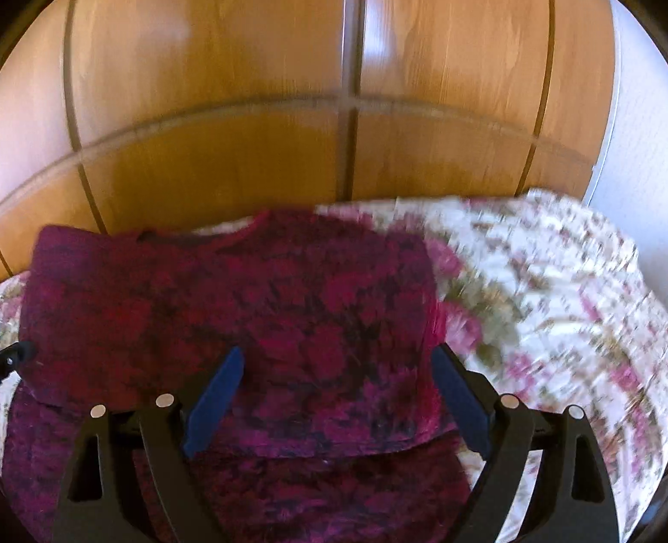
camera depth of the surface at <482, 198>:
385 mm
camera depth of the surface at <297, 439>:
111 mm
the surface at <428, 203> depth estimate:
345 mm
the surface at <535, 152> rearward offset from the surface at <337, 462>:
269 mm
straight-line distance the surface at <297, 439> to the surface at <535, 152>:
606 mm
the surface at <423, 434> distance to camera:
115 mm
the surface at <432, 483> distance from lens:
105 mm
